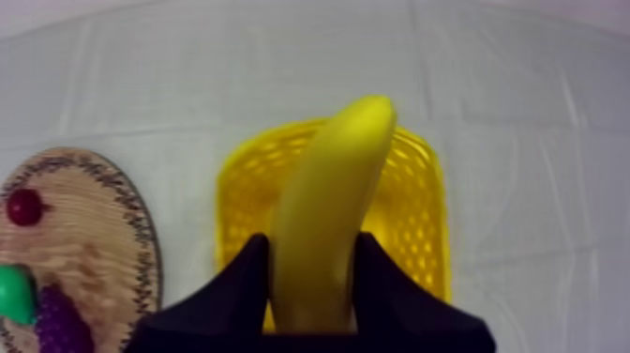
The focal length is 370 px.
[request] At which pixel can you see a banana, and how far away, in m? Write "unknown" for anything that's not in the picture.
[reply] column 333, row 188, 0.12 m
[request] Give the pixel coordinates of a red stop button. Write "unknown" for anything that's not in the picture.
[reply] unknown
[request] Which is further into the scene, the spot at pixel column 506, row 89 or the basket seen at column 423, row 216? Write "unknown" for anything that's not in the picture.
[reply] The spot at pixel column 506, row 89 lies farther out.
[request] Judging from the image, how far is the spot at pixel column 105, row 194 from the spot at pixel column 523, row 146? Roughly is fine.
[reply] They're about 0.51 m apart.
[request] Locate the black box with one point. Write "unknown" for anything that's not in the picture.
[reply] unknown
